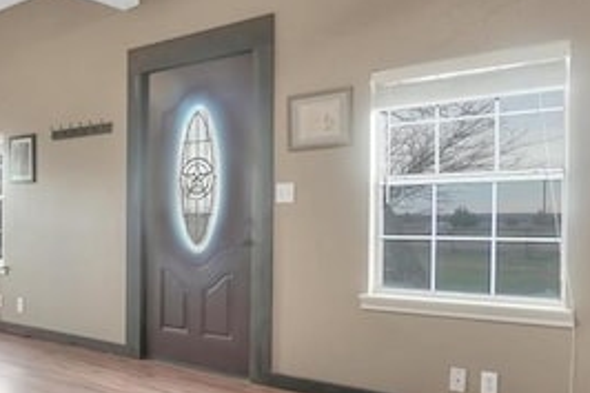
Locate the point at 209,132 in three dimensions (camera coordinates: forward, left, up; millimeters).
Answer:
(4804, 645, 461)

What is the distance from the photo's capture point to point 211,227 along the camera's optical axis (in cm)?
474

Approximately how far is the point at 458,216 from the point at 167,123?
2223mm

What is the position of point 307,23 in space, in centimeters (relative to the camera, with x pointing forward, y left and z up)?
(436, -3, 107)

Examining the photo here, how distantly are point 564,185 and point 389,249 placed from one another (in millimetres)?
972

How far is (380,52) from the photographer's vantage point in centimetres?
411

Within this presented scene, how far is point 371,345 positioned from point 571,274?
1.10m

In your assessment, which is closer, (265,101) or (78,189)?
(265,101)

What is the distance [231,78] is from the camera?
469 centimetres

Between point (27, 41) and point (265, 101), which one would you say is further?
point (27, 41)

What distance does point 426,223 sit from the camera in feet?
13.3

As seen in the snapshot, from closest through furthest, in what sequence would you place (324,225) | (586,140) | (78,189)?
(586,140)
(324,225)
(78,189)

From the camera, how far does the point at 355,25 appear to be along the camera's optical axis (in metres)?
4.20

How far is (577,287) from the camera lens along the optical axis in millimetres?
3552

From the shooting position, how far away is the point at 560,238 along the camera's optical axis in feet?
12.0

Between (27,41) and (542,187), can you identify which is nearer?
(542,187)

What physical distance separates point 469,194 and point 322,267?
93 cm

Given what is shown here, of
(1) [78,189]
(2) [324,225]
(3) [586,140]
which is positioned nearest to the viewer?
(3) [586,140]

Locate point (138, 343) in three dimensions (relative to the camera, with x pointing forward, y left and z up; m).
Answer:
(4.99, 1.24, -1.16)

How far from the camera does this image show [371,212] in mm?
4122

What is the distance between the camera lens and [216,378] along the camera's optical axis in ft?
14.9

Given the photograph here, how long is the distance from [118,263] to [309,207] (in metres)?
1.81

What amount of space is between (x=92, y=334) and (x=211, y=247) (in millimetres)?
1482
